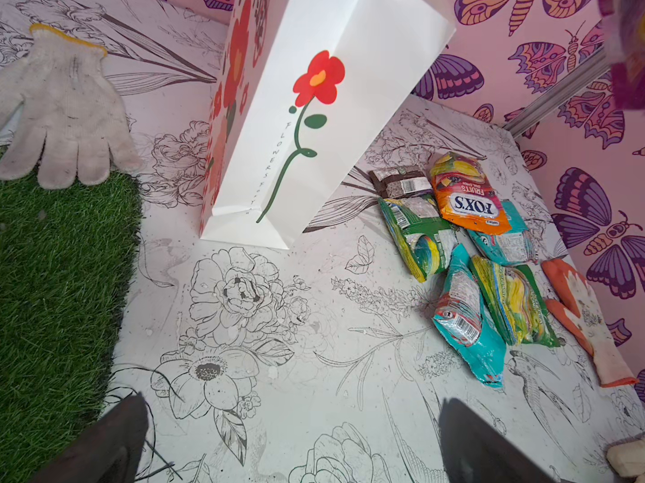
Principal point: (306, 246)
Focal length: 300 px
**What translation, in cm, carries the fingertip point onto the dirty white glove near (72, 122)? Express it along the camera axes: x right, y down, z forward.**
(-23.9, -17.5, 23.9)

